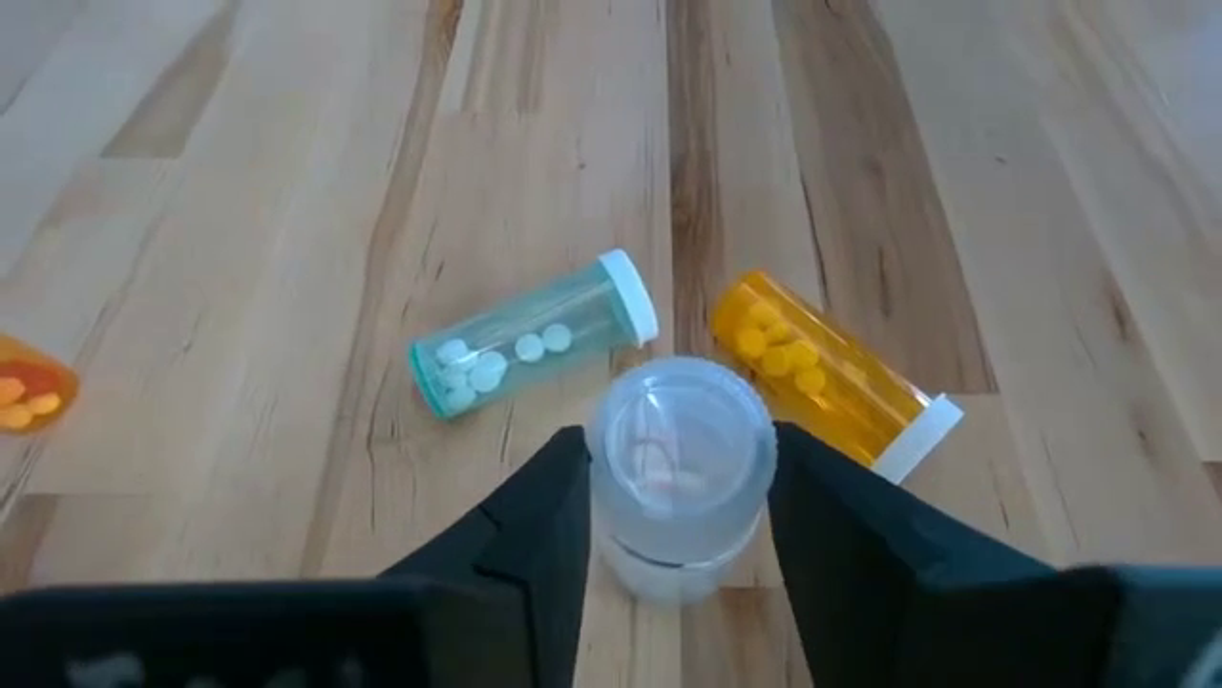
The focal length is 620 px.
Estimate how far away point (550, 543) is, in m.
0.069
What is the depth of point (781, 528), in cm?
9.2
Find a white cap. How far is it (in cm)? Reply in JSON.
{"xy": [617, 264], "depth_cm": 16.2}
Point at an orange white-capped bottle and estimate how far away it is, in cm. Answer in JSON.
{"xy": [35, 379], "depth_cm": 16.9}
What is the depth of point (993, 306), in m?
0.177
